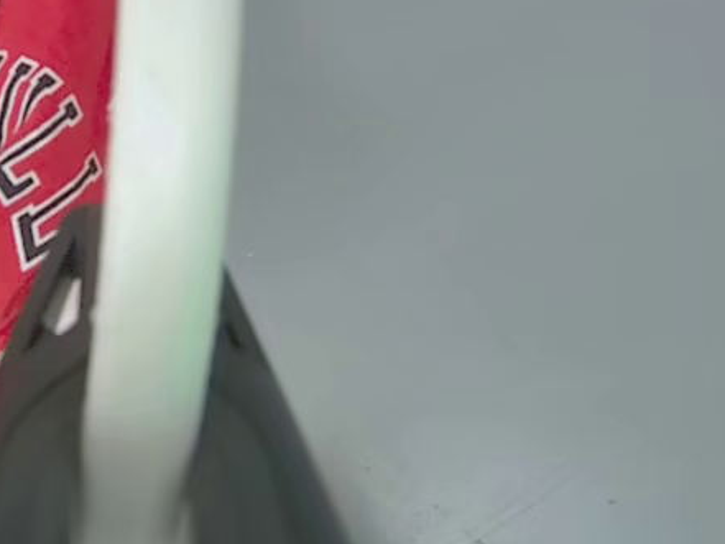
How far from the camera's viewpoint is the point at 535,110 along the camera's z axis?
1.624ft

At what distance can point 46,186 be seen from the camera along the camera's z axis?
0.156 meters

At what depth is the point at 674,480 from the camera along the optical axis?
1.780 ft

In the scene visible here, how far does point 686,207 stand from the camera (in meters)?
0.513

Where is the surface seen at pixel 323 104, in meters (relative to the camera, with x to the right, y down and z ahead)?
(-0.023, -0.099, 0.484)

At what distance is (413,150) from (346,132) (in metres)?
0.039

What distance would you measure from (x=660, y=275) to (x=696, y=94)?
0.332 feet

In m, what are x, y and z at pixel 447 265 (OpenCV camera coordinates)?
(0.046, -0.005, 0.508)

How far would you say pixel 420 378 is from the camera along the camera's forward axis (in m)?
0.520

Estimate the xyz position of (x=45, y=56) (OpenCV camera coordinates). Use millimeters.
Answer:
(-64, -44, 155)

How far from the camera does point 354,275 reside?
50.5 centimetres

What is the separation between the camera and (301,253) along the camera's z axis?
1.642 feet

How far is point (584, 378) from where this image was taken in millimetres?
527

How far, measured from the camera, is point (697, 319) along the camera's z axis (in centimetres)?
52.6

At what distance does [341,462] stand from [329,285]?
0.363ft
